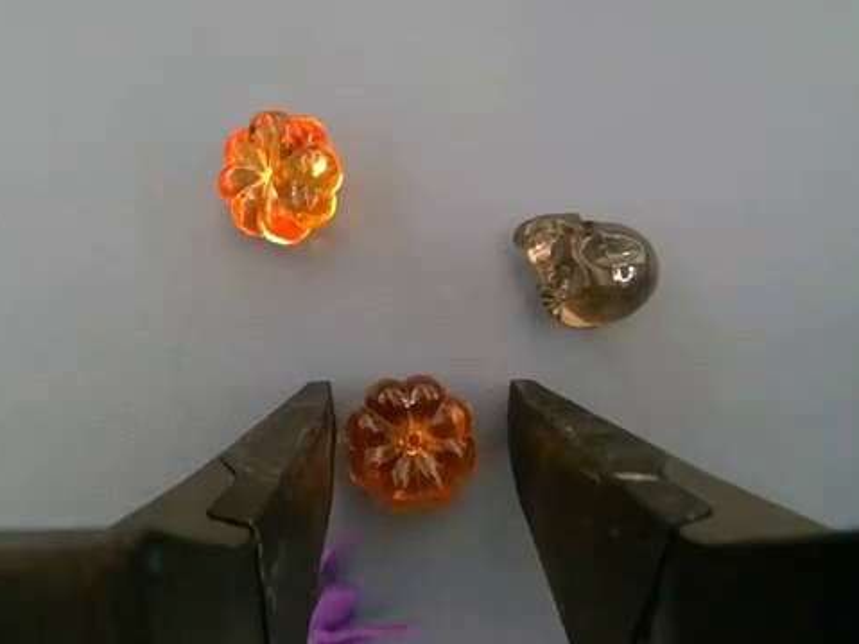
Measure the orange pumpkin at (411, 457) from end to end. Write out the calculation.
Real size ≈ 2.2 cm
Endpoints: (406, 380), (416, 510)
Size in the image = √((416 - 406)² + (510 - 380)²) = 130 px
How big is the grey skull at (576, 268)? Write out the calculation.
Real size ≈ 2.1 cm
Endpoints: (536, 287), (646, 238)
Size in the image = √((646 - 536)² + (287 - 238)²) = 120 px
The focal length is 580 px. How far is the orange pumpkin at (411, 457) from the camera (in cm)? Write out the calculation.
Distance from the camera = focal length · real size / size in the image = 580 · 2.2 / 130 = 9.8 cm
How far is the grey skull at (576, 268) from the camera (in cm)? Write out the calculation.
Distance from the camera = focal length · real size / size in the image = 580 · 2.1 / 120 = 10.2 cm
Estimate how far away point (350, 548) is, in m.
0.104
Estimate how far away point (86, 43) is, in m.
0.115
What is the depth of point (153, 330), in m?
0.109
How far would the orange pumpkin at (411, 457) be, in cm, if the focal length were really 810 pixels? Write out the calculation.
Distance from the camera = focal length · real size / size in the image = 810 · 2.2 / 130 = 13.7 cm
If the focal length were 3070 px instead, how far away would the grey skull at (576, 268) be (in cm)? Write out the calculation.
Distance from the camera = focal length · real size / size in the image = 3070 · 2.1 / 120 = 53.7 cm
